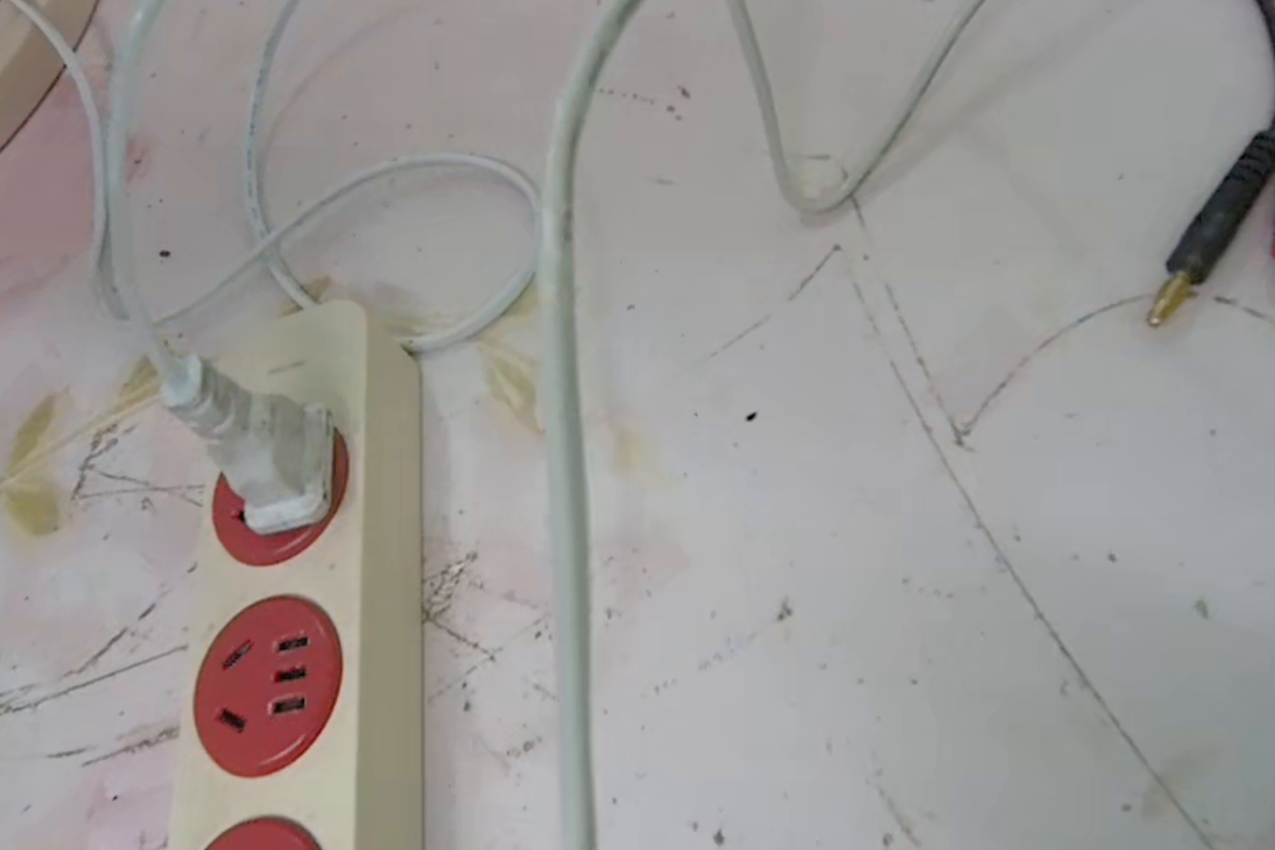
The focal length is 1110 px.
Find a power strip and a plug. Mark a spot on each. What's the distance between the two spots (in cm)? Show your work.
Power strip: pixel (296, 773), depth ≈ 22.9 cm
Plug: pixel (275, 438), depth ≈ 23.7 cm
Gap across the image ≈ 6.5 cm
Depth gap = 23.7 − 22.9 = 0.8 cm
Distance = √(gap across the image² + depth gap²) = √(6.5² + 0.8²) = 6.5 cm
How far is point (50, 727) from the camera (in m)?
0.299
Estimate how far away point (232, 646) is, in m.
0.247
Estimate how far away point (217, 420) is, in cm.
22.6
